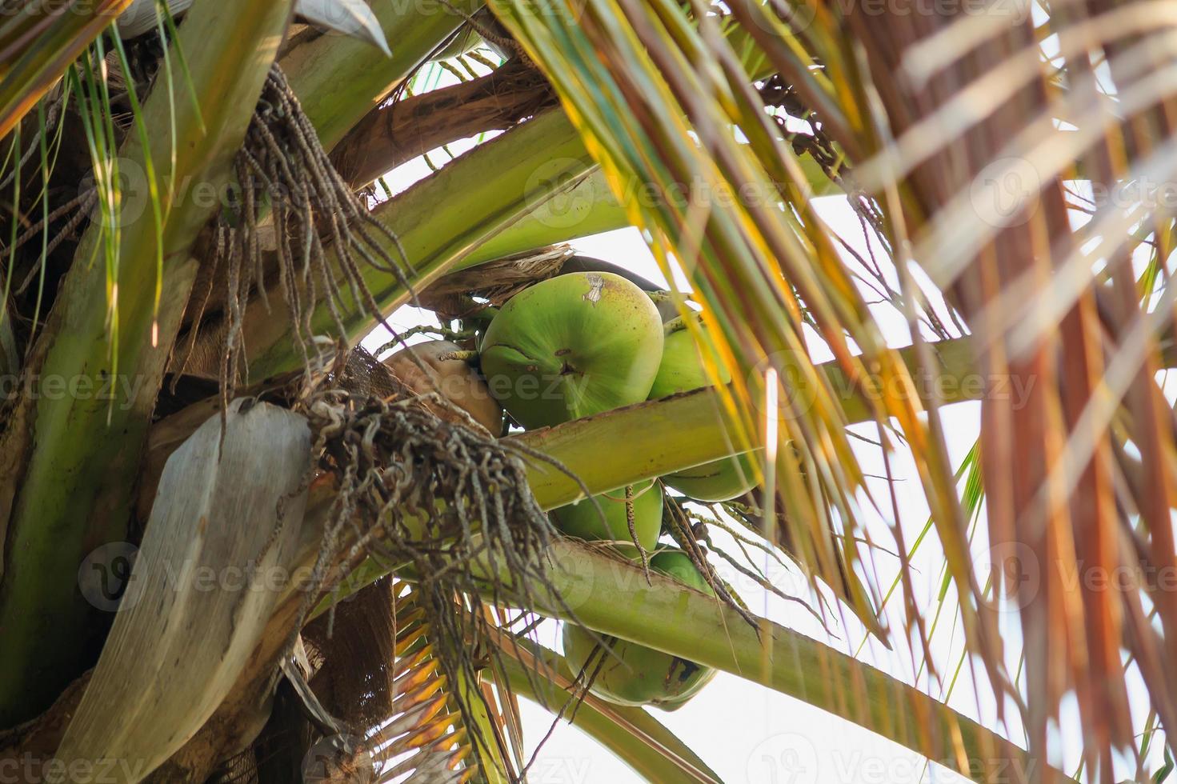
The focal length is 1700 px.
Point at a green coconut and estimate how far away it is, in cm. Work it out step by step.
Pixel: (572, 347)
Opposite edges: (485, 376), (659, 319)
Apparent size = sqrt((659 - 485)^2 + (376 - 319)^2) = 183 px
Actual size: about 20.8 cm
Depth = focal length * actual size / apparent size = 1700 * 20.8 / 183 = 193.2 cm
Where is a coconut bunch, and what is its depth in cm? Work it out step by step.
Pixel: (582, 381)
Opposite edges: (534, 285), (689, 694)
Apparent size = sqrt((689 - 534)^2 + (694 - 285)^2) = 437 px
Actual size: about 50.0 cm
Depth = focal length * actual size / apparent size = 1700 * 50.0 / 437 = 194.5 cm
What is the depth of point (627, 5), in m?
1.063
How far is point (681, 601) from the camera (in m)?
1.773
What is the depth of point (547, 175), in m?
1.756
